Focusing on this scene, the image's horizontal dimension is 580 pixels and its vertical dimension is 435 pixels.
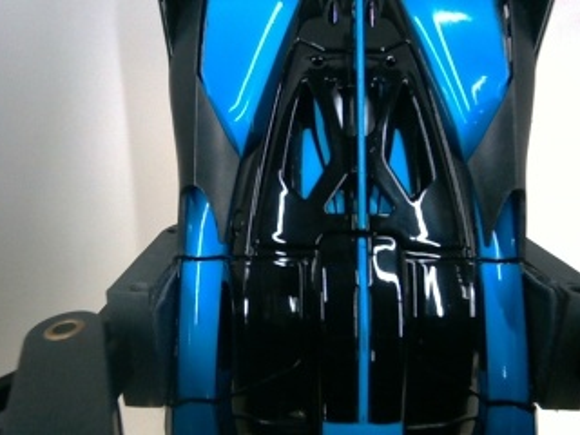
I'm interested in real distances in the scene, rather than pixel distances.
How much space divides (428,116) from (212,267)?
49mm

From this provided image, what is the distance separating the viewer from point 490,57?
70 millimetres

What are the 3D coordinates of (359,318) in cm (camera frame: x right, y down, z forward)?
(1.3, 1.8, 7.0)

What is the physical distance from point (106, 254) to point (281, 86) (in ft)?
0.46

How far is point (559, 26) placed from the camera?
196 mm

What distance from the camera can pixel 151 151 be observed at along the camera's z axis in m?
0.19

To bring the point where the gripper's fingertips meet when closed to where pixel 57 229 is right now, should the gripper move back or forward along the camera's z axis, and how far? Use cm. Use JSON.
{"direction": "forward", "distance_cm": 7.0}

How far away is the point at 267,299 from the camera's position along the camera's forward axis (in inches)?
2.84

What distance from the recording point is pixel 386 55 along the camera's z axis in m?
0.07

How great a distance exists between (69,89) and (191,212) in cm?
15.8

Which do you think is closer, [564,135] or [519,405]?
[519,405]

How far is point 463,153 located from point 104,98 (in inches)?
6.93

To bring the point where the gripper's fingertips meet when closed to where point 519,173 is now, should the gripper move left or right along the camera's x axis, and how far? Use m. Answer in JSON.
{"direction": "right", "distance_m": 0.031}

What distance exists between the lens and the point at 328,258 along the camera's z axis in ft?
0.24

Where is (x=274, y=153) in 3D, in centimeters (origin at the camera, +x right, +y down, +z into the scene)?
(-0.3, -1.2, 7.4)

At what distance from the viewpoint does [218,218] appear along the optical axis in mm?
74

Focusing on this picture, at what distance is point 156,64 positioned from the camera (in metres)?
0.19

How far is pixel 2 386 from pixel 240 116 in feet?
0.20

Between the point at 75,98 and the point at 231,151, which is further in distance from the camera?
the point at 75,98

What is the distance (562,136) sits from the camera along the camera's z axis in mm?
187

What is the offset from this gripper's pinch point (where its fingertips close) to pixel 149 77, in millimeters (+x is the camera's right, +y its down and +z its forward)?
(-80, -75, 80)

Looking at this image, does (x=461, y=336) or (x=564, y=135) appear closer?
(x=461, y=336)

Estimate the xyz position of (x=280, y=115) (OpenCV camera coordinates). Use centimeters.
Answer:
(-0.2, -1.9, 7.4)

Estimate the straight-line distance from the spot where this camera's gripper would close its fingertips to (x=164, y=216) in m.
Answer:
0.10

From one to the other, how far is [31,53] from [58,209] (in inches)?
3.13
